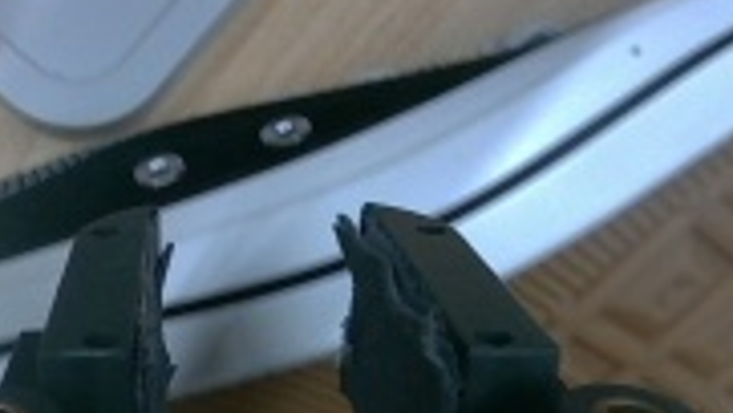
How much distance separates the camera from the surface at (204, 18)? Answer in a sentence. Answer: The depth is 189 mm.
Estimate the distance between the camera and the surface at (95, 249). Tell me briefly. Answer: Around 97 mm.
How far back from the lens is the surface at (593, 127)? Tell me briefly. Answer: Maybe 138 mm.
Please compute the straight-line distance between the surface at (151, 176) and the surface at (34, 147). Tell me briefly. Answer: About 31 mm, straight-line.
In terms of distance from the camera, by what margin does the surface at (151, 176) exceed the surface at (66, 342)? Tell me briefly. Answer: Close to 99 mm.
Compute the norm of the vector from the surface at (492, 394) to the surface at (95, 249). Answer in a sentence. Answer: I'd say 46 mm.
